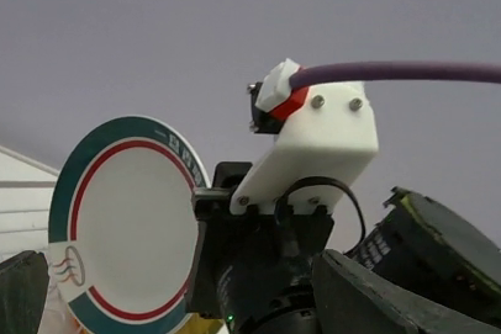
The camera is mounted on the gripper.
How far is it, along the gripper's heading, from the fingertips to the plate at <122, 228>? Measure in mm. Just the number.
182
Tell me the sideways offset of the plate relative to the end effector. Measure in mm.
63 to the left
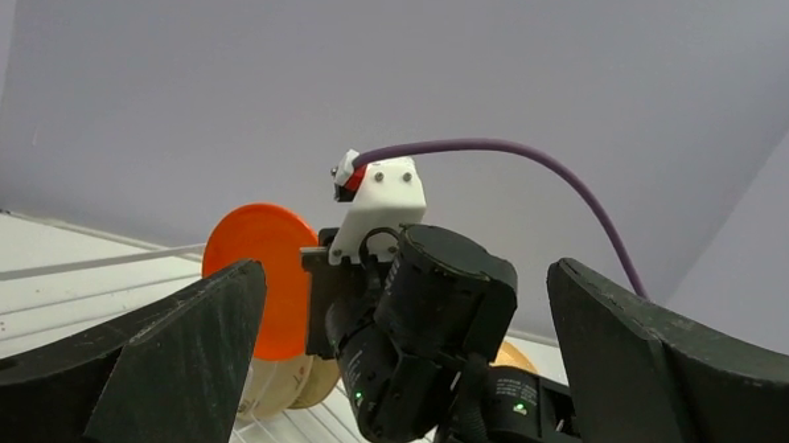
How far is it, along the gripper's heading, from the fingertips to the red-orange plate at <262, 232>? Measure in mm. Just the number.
210
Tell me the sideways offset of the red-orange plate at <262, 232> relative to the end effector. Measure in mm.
148 to the left
